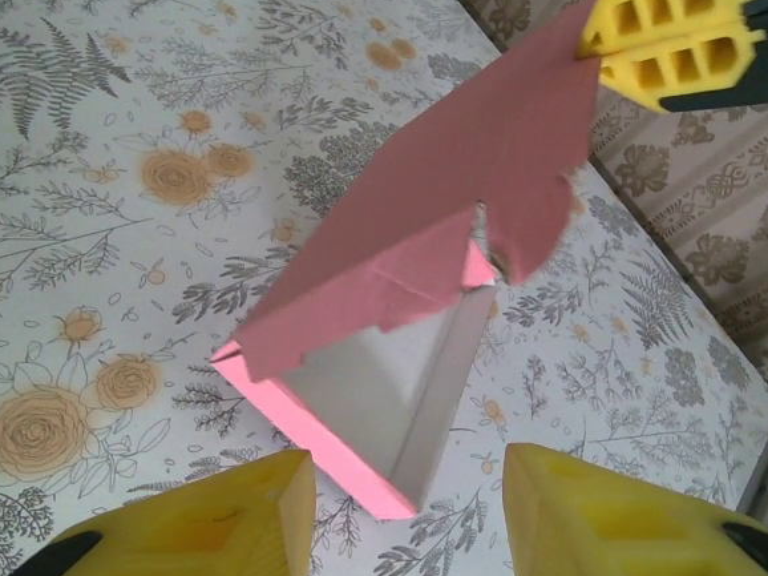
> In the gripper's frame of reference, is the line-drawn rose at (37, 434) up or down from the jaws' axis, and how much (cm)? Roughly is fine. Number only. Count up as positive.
-9
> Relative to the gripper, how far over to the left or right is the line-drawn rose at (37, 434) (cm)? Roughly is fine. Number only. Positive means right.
-17
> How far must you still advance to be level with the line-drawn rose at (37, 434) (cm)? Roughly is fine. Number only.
11
